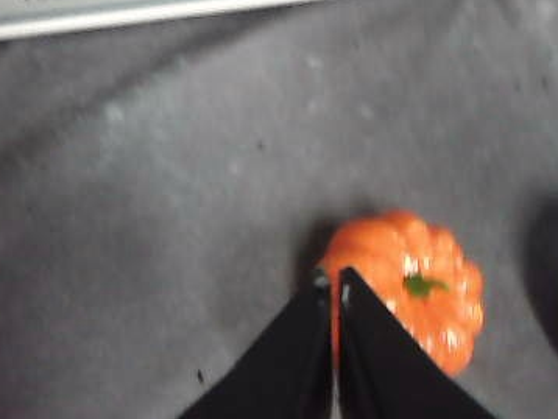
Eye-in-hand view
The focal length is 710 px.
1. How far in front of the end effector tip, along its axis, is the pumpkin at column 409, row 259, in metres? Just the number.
0.186
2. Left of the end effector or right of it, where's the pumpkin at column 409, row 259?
right
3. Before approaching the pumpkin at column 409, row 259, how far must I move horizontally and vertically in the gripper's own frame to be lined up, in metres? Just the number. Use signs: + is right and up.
[0.034, -0.108]
